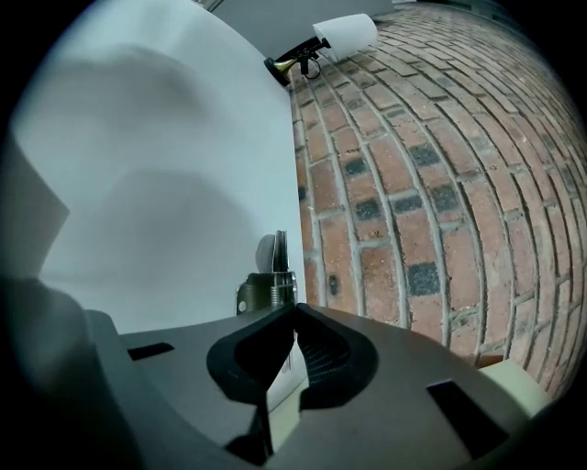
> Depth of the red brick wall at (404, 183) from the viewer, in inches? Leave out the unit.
6.6
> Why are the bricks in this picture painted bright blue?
The bricks aren't bright blue; they're mostly reddish-brown, with some dark grey ones among them.
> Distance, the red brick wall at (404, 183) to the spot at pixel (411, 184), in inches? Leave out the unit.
0.4
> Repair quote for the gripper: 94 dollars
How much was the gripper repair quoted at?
The gripper repair was quoted at 94 dollars.
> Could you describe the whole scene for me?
A gripper with dark fingertips reaches in from the bottom of a rounded, fisheye view with black corners. A smooth white surface with soft shadows fills the left, while reddish-brown brickwork with pale mortar curves across the right. A container with metal utensils stands just beyond the fingertips, and an object with a white, shade-like part is near the top.
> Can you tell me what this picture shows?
It shows a wide-angle view past a gripper's dark fingertips toward a brick surface, a smooth pale surface, a container holding metal utensils and a lamp-like object with a white shade.
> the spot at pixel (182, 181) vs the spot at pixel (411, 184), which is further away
spot at pixel (411, 184)
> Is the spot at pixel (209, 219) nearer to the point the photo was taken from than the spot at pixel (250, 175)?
Yes
